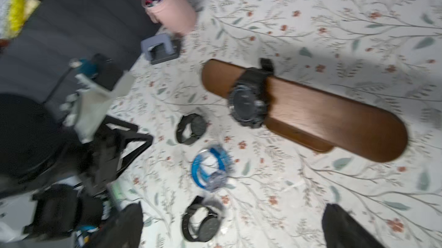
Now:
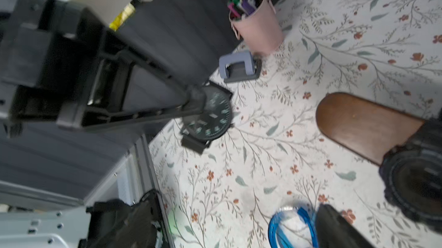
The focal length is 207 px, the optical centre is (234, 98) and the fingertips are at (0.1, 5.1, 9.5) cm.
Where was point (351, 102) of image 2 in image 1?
[217, 65]
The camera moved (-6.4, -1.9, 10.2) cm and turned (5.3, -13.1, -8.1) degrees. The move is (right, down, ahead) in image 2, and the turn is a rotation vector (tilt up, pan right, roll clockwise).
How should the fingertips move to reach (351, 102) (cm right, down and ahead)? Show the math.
In image 1: (217, 65)
Lens distortion: small
With the camera's turn undone = (217, 65) rotated by (-5.3, 13.1, 8.1) degrees = (268, 85)
Parallax in x = 268 - 351 = -83 px
Pixels from centre = 268 - 234 = 34 px
Depth = (focal length × move right - pixels from centre × move ahead) / parallax = (207 × (-6.4) - 34 × 10.2) / (-83) = (-1324.8 - 346.8) / (-83) = -1671.6 / (-83) = 20.1 cm
Right of the camera = (x - centre x) × depth / focal length = (351 - 234) × 20.1 / 207 = 11.4 cm
Down from the camera = (y - centre y) × depth / focal length = (102 - 98) × 20.1 / 207 = 0.4 cm
From the fingertips = (right, down, depth) - fingertips = (11.4, 0.4, 20.1) - (0.1, 5.1, 9.5) = (11.3, -4.7, 10.6) cm
Between the fingers? no
